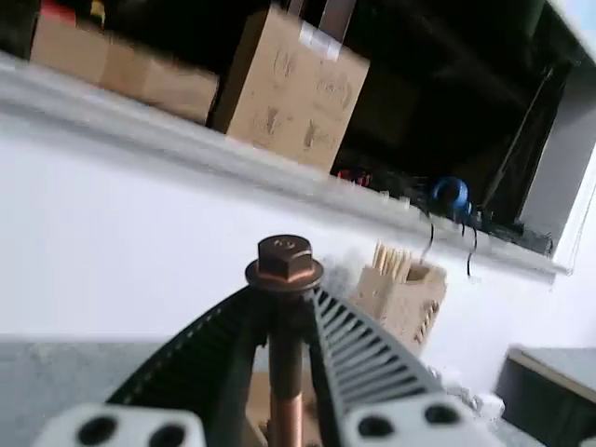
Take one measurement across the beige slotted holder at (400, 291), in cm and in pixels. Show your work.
Actual span ~ 12.3 cm
Edge pixels: (359, 279), (436, 315)
Span in the image = sqrt((436 - 359)**2 + (315 - 279)**2) = 85 px
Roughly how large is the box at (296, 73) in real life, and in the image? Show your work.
Actual span ~ 16.3 cm
Edge pixels: (268, 149), (313, 29)
Span in the image = sqrt((313 - 268)**2 + (149 - 29)**2) = 128 px
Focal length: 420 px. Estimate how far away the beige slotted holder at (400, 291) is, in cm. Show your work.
Distance = focal length * actual span / span in the image = 420 * 12.3 / 85 = 60.8 cm
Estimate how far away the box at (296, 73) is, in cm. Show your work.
Distance = focal length * actual span / span in the image = 420 * 16.3 / 128 = 53.5 cm
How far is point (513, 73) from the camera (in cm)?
87.3
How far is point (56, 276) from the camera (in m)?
0.43
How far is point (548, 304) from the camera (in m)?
1.09
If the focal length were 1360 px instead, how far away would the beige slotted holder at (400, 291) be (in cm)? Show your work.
Distance = focal length * actual span / span in the image = 1360 * 12.3 / 85 = 196.8 cm
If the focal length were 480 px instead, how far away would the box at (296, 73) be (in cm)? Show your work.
Distance = focal length * actual span / span in the image = 480 * 16.3 / 128 = 61.1 cm
